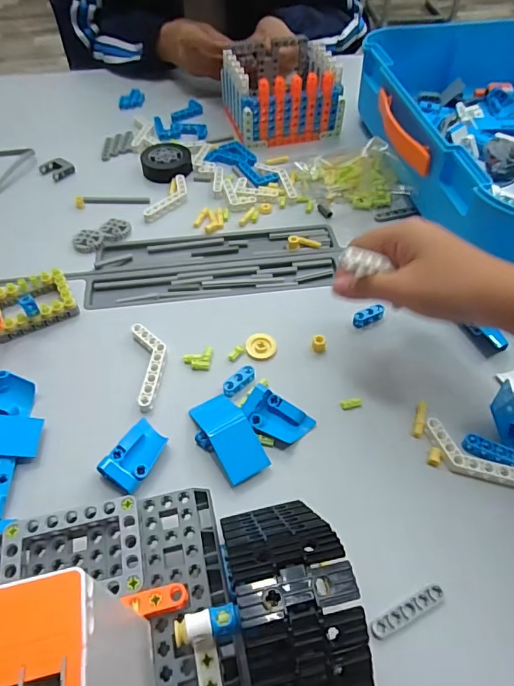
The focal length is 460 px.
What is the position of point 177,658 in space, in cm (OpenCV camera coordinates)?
(-3.8, 15.1, 22.0)

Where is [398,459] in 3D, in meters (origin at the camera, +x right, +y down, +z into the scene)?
(0.102, 0.083, 0.329)

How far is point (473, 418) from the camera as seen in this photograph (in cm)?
33.9

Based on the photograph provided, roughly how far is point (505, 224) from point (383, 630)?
0.311m

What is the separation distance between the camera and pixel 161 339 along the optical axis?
386mm

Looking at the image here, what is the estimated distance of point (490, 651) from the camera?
0.259m

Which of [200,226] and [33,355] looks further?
[200,226]

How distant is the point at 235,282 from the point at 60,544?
264 mm

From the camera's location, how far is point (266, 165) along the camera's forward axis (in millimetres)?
542

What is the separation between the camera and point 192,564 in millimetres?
245

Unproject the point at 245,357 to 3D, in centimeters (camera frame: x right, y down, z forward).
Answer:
(-1.0, 1.2, 38.0)

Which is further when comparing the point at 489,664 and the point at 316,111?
the point at 316,111

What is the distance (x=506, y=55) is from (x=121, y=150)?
544 millimetres

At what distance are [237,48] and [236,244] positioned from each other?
30.8 cm

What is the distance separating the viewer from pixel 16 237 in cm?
46.1

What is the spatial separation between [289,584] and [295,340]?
23.2cm

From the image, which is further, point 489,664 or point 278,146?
point 278,146

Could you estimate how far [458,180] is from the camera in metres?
0.410

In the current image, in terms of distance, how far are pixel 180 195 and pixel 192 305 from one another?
159 millimetres

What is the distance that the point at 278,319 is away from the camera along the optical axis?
406 mm

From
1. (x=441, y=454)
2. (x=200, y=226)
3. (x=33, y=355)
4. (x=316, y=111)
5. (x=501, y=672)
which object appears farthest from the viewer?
(x=316, y=111)

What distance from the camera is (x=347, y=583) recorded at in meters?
0.186

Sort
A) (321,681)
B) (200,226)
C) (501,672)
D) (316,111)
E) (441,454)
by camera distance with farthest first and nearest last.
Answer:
1. (316,111)
2. (200,226)
3. (441,454)
4. (501,672)
5. (321,681)
